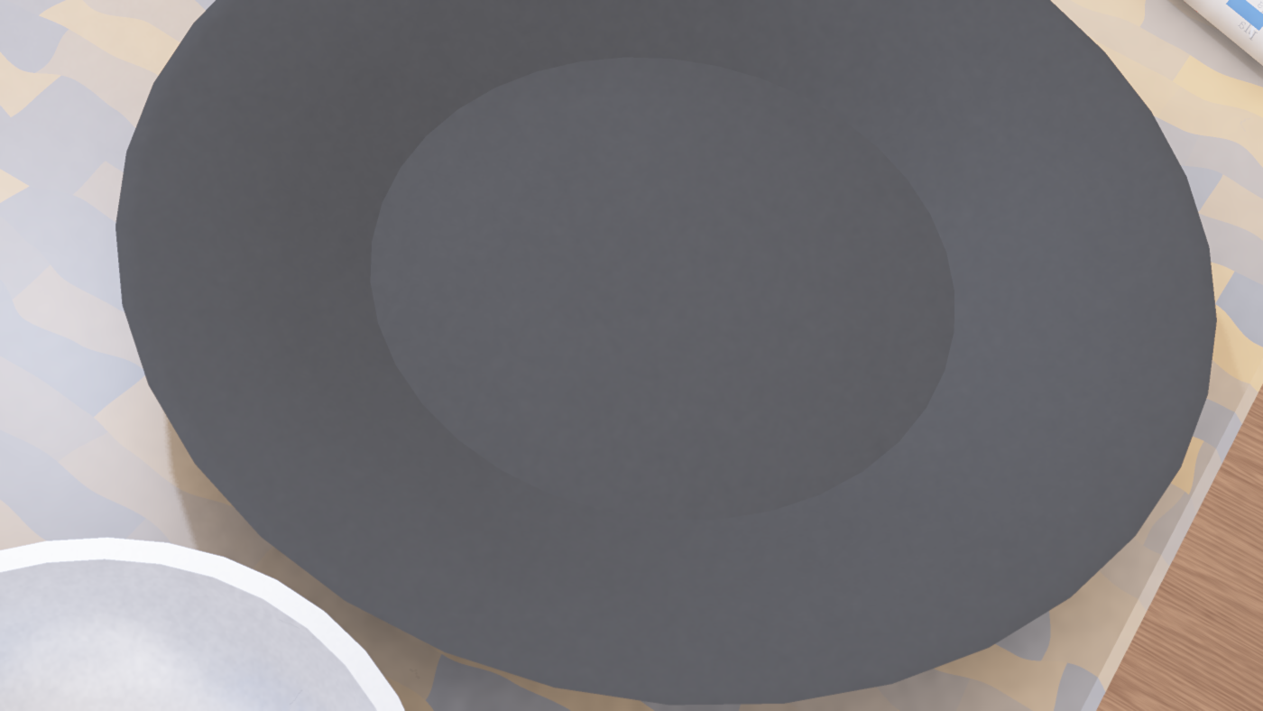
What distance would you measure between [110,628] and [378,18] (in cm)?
11.8

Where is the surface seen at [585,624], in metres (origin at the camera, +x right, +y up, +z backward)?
(-0.006, -0.035, -0.230)

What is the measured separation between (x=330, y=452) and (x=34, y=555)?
4.3 centimetres

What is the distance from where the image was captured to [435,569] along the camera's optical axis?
9.14 inches

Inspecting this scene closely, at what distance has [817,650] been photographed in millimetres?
228

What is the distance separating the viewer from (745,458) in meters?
0.262

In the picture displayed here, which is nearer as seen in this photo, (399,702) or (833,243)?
(399,702)

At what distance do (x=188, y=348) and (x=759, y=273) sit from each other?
0.092 metres

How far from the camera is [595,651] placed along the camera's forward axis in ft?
0.737

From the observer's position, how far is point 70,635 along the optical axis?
0.226 metres

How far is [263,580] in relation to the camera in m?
0.221

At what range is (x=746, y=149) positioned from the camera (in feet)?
0.980

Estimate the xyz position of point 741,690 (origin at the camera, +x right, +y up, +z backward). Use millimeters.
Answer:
(14, -43, -222)

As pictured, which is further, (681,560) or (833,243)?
(833,243)

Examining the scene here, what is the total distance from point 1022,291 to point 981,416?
0.026 m

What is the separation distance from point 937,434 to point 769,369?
0.028 meters

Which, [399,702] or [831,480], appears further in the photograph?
[831,480]

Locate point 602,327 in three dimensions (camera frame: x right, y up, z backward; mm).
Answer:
(-5, 4, -273)

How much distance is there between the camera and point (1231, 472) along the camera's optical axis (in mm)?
1171

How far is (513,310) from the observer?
27.4cm

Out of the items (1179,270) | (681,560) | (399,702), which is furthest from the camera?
(1179,270)

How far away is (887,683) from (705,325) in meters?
0.073

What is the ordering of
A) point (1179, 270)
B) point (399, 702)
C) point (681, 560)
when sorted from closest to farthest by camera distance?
point (399, 702) → point (681, 560) → point (1179, 270)
